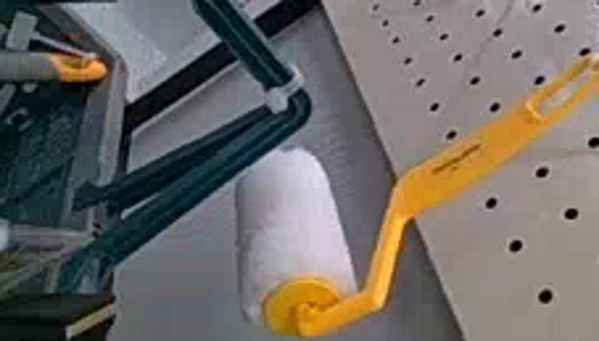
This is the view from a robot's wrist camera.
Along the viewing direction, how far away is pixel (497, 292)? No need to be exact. roughly 25 cm
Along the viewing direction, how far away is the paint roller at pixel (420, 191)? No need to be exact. roughly 21 cm
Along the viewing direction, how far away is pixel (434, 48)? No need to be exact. roughly 38 cm
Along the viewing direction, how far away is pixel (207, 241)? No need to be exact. roughly 45 cm
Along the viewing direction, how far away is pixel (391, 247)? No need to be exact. roughly 20 cm
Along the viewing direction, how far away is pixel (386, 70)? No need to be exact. roughly 40 cm
